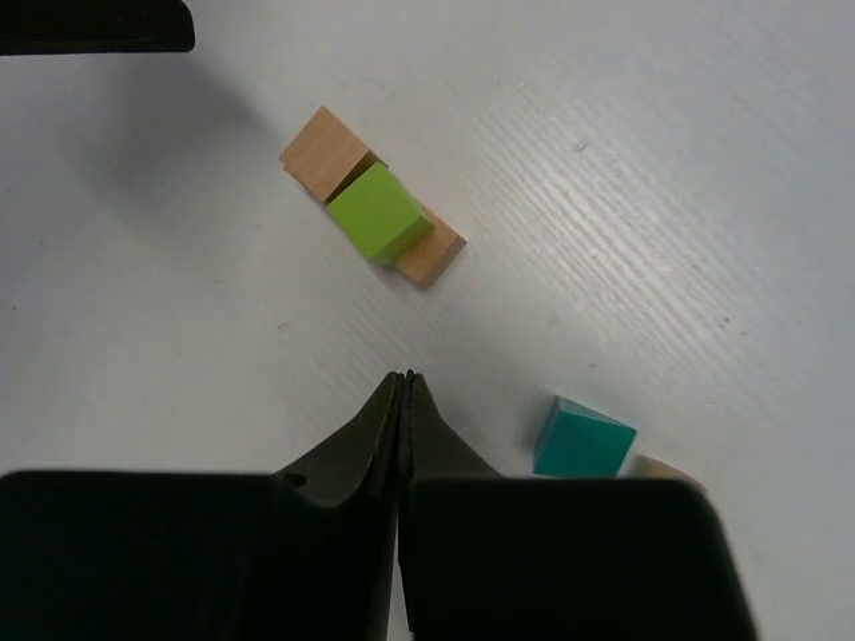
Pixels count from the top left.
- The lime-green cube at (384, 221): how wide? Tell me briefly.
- The lime-green cube at (384, 221) measures 0.025m across.
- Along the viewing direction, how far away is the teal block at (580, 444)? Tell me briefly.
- The teal block at (580, 444) appears at a camera distance of 0.193m.
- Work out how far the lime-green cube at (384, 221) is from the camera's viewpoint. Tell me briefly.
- The estimated depth of the lime-green cube at (384, 221) from the camera is 0.179m.
